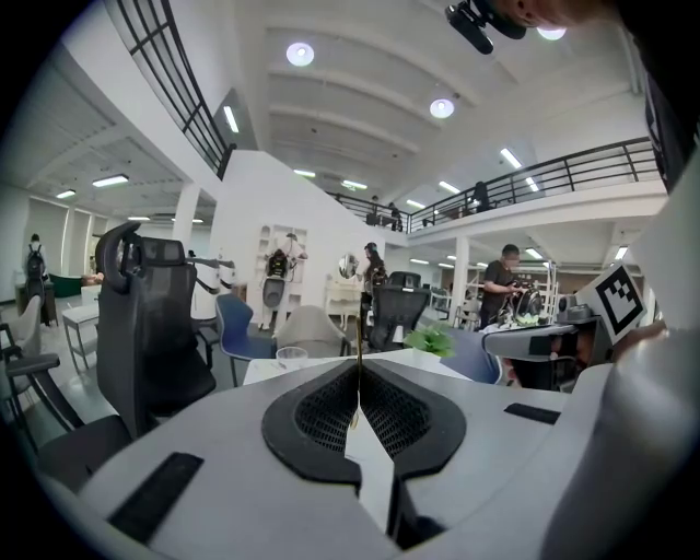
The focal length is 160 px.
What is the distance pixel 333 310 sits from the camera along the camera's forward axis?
10.830 ft

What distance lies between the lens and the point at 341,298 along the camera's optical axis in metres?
3.349

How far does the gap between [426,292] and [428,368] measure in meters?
1.006

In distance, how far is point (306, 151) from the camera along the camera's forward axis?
536.8 cm

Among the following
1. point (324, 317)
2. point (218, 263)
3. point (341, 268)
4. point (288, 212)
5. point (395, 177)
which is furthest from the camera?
point (395, 177)

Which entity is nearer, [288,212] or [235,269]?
[235,269]

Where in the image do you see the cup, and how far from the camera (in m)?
(292, 357), 0.413 m

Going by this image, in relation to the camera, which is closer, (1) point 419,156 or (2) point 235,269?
(2) point 235,269

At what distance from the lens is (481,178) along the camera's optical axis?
4.792 meters

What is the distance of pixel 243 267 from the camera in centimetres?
278.2

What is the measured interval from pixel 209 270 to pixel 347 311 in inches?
92.44

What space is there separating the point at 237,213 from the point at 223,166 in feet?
4.275

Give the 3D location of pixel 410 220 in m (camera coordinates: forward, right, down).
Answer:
(5.853, 2.157, -2.217)

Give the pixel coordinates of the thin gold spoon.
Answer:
[359, 347]

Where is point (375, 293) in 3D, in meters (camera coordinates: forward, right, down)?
(1.447, 0.197, 0.129)

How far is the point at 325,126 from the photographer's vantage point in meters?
4.194

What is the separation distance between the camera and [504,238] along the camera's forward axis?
323.4cm

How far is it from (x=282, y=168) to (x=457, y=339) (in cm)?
406.6

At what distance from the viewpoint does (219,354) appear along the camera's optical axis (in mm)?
1507
